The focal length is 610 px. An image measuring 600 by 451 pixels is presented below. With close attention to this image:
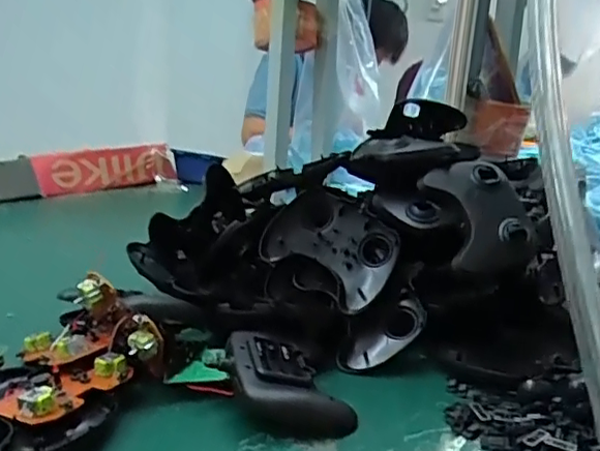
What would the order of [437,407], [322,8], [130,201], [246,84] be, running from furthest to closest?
[246,84], [130,201], [322,8], [437,407]

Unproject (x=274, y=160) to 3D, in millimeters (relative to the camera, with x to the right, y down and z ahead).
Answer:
(-44, -111, 1055)

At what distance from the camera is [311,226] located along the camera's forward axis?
2.005 ft

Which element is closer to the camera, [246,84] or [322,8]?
[322,8]

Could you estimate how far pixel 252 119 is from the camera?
156.8 cm

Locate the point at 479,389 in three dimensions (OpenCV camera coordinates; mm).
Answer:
(147, 134, 501)

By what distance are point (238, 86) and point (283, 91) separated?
628 millimetres

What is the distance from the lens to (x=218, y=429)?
43.3 centimetres

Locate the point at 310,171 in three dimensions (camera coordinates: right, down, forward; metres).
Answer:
(0.011, -0.057, 0.645)

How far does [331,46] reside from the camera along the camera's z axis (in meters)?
1.052

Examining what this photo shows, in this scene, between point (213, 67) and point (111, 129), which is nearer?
point (213, 67)

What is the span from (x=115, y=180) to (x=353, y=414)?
0.879 meters

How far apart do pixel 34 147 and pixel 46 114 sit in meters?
0.172

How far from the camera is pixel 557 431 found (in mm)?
434

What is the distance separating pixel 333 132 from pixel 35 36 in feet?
3.612

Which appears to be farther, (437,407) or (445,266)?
(445,266)

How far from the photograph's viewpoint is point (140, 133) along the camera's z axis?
2014 mm

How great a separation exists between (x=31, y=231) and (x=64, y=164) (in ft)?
0.585

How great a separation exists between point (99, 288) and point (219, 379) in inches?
4.63

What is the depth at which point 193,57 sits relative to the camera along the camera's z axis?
63.07 inches

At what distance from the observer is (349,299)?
57.3 cm

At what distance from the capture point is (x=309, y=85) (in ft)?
3.506

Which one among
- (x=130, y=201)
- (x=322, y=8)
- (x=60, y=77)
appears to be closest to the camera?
(x=322, y=8)
